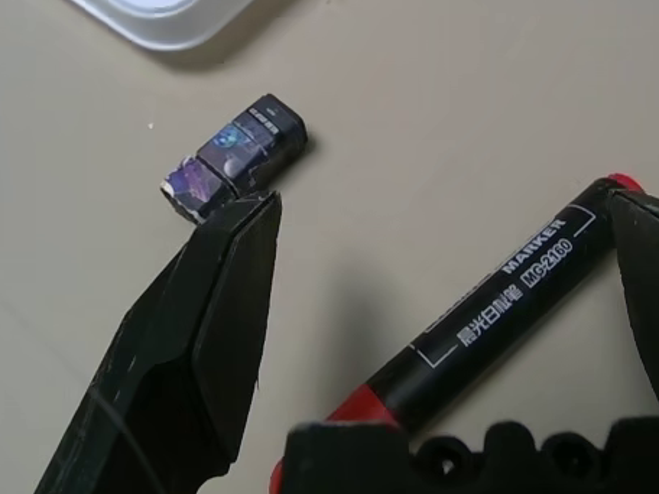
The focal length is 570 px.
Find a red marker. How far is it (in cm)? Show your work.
Position in the image: (503, 301)
Edge pixels: (490, 275), (533, 323)
Size in pixels = √((533 − 490)² + (323 − 275)²) = 64 px
Physical size ≈ 1.7 cm
Distance from the camera = focal length × physical size ÷ size in pixels = 570 × 1.7 ÷ 64 = 15.1 cm
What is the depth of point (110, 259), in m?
0.162
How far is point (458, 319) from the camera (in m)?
0.145
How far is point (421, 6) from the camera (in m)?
0.206
